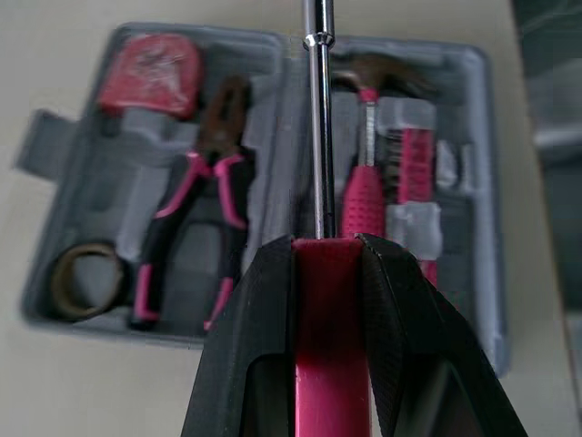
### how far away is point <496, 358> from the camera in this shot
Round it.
Looks like 17 centimeters.

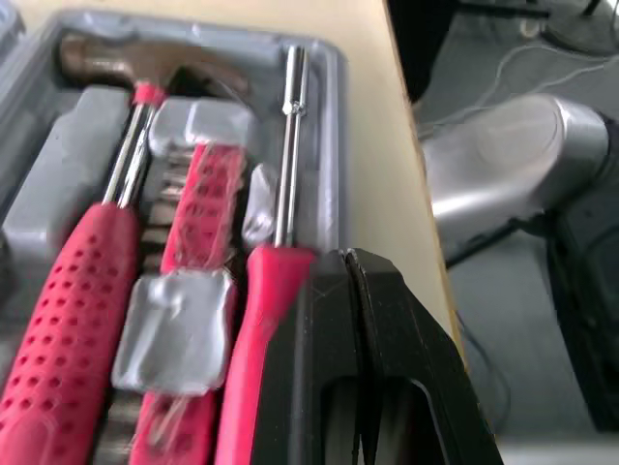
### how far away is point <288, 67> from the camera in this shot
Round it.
Looks like 15 centimeters.

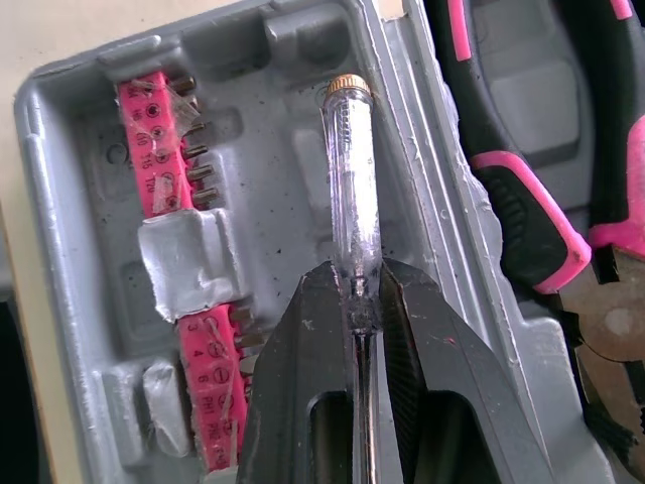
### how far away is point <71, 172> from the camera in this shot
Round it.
Looks like 13 centimeters.

